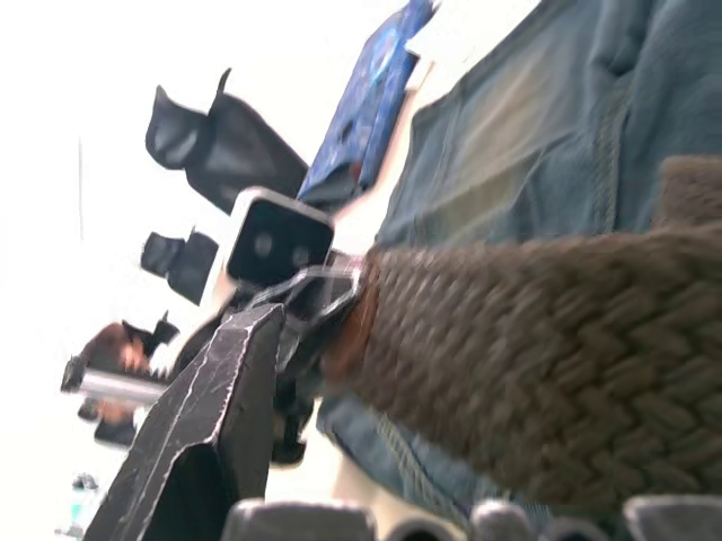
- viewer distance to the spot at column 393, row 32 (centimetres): 72
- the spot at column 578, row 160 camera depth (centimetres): 24
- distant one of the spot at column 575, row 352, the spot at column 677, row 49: spot at column 677, row 49
